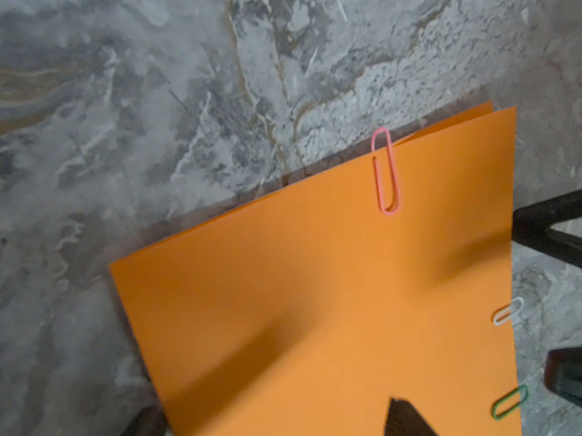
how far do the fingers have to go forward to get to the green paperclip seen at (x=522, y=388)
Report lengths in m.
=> 0.070m.
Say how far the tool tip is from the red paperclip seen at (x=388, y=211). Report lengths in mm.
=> 68mm.
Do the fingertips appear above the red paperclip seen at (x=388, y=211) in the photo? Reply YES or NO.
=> NO.
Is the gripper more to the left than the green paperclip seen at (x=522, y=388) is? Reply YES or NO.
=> YES.
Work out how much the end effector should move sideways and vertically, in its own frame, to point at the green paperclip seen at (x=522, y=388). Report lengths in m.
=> Right: 0.126m / down: 0.077m.
